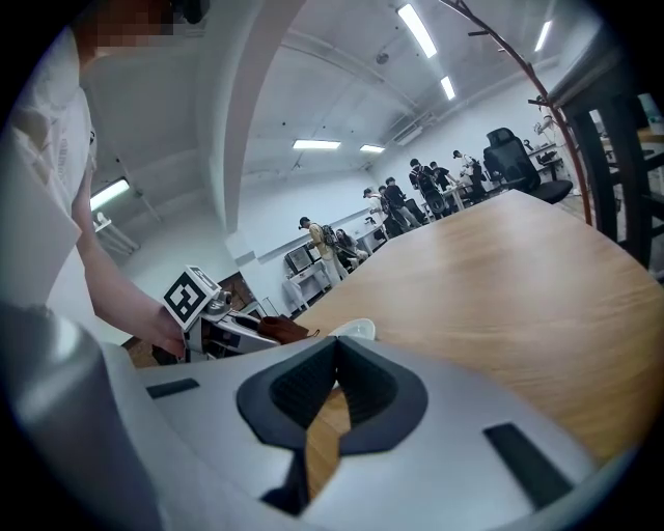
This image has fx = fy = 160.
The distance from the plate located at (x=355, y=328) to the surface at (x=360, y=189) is 5.25m.
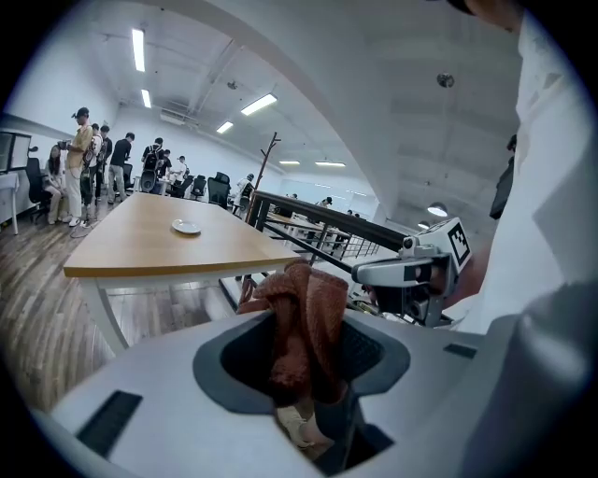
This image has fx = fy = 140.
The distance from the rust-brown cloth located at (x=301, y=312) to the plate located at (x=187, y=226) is 0.63m.
